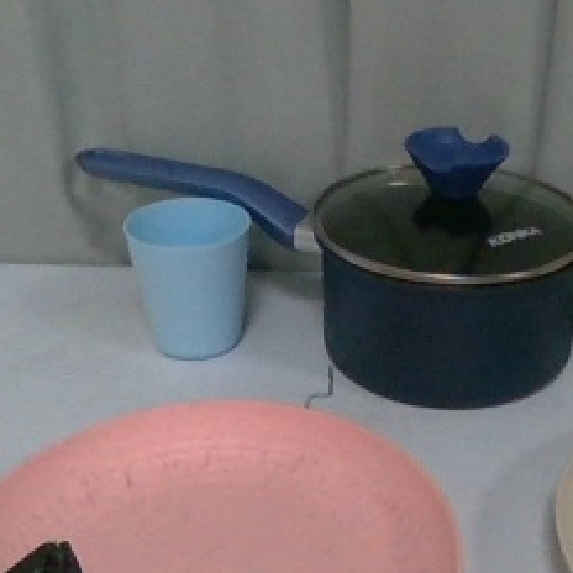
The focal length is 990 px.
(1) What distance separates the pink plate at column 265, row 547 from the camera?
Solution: Somewhere near 47.1 centimeters.
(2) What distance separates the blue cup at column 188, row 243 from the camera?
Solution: Somewhere near 63.5 centimeters.
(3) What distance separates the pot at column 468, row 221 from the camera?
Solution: Somewhere near 58.1 centimeters.
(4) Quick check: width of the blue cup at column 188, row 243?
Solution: 6.5 centimeters wide.
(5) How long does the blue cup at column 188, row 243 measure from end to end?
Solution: Approximately 10.2 centimeters.
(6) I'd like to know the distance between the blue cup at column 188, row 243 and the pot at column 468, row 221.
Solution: Around 18.3 centimeters, point to point.
